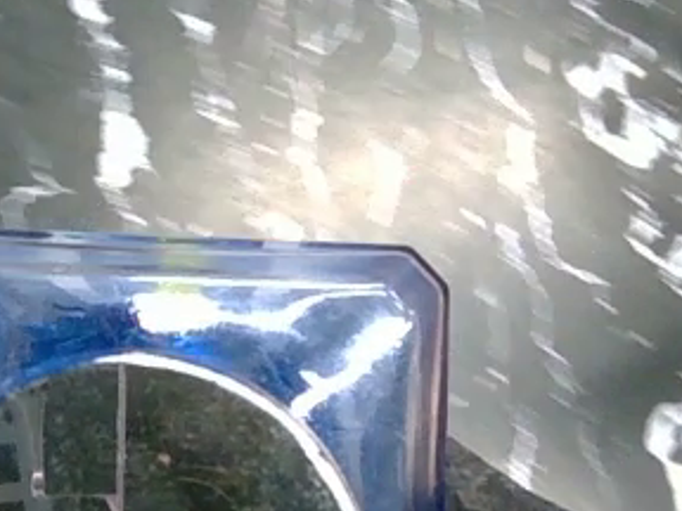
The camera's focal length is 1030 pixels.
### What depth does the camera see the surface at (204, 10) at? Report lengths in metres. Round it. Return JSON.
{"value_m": 0.38}

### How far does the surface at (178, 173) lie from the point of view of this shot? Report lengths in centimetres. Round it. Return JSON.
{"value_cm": 38}

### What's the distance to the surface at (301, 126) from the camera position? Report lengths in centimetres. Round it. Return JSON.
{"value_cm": 39}

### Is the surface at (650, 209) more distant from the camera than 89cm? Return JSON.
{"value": false}

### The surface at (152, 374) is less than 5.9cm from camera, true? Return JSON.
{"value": false}

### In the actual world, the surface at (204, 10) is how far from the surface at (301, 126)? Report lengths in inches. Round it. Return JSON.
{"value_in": 2}

